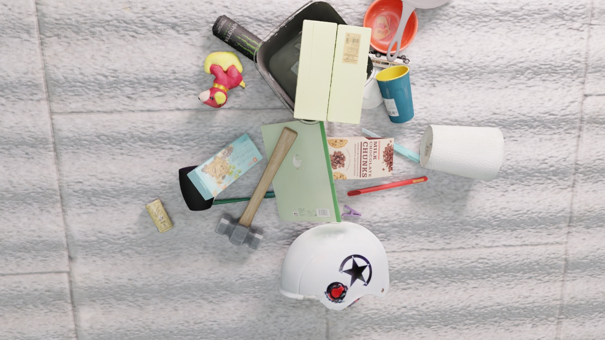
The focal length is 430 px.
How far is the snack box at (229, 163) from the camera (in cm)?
101.3
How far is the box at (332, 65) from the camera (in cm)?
83.2
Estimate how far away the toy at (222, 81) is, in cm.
102.0
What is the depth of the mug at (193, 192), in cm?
105.6
